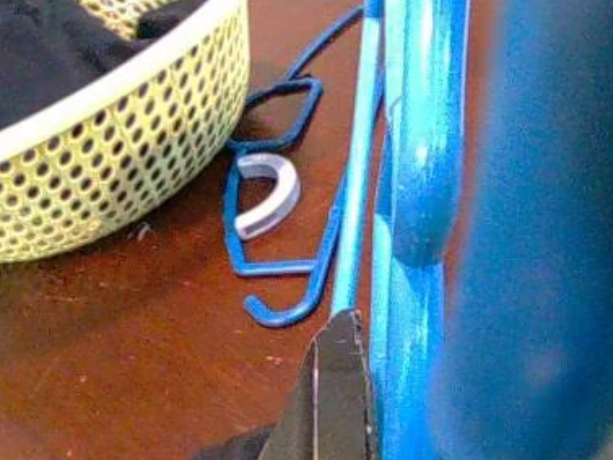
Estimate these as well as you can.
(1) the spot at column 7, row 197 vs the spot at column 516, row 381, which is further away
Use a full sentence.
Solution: Of the spot at column 7, row 197 and the spot at column 516, row 381, the more remote from the camera is the spot at column 7, row 197.
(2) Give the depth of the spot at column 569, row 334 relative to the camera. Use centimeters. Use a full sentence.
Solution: The distance between the camera and the spot at column 569, row 334 comes out to 6.3 cm.
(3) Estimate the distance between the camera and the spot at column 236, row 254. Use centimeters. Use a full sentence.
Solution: The camera is separated from the spot at column 236, row 254 by 31.4 cm.
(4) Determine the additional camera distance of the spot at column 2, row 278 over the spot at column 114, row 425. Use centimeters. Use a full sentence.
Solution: The depth gap between the spot at column 114, row 425 and the farther spot at column 2, row 278 is 12.1 cm.
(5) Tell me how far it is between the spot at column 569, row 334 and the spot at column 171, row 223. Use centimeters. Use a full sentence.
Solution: The distance from the spot at column 569, row 334 to the spot at column 171, row 223 is 31.2 cm.
